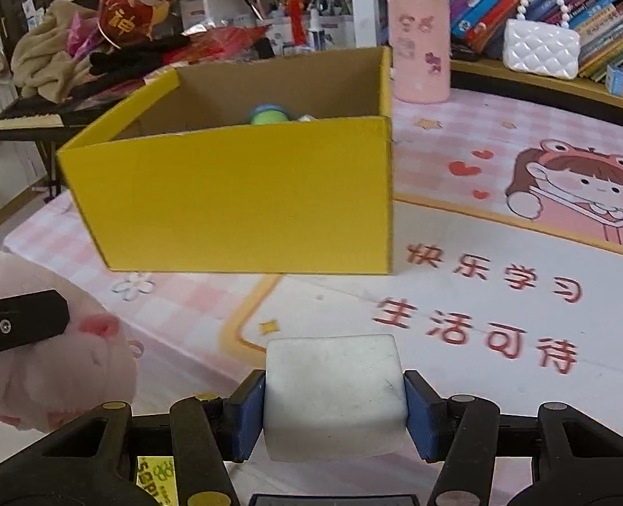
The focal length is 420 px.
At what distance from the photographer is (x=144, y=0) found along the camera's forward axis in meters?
0.787

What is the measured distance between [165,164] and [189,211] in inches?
1.52

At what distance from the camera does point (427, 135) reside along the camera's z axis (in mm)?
479

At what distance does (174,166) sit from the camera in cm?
26.1

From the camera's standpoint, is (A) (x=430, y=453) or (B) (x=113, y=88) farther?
(B) (x=113, y=88)

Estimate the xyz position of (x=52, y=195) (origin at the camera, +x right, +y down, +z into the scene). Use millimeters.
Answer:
(-894, -210, 1253)

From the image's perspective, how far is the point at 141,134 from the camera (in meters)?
0.372

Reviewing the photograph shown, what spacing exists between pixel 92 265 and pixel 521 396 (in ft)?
1.177

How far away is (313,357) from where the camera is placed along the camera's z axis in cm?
12.8

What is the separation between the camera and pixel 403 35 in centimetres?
52.0

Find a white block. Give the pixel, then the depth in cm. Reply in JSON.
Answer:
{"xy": [331, 395], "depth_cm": 11.8}

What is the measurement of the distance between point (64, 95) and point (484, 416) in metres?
1.135

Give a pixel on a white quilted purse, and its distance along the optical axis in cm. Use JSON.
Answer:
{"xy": [540, 47], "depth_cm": 53.0}

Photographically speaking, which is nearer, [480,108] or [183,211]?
[183,211]

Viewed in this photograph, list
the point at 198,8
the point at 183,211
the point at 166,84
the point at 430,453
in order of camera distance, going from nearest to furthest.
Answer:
the point at 430,453 → the point at 183,211 → the point at 166,84 → the point at 198,8

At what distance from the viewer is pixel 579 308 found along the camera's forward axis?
0.249 m

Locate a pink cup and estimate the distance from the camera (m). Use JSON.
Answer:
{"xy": [419, 47], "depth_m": 0.521}

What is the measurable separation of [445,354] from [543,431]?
0.564 feet

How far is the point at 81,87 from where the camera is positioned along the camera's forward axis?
0.867 meters

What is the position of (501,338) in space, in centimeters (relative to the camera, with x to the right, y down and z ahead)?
(11.8, 5.3, 24.2)
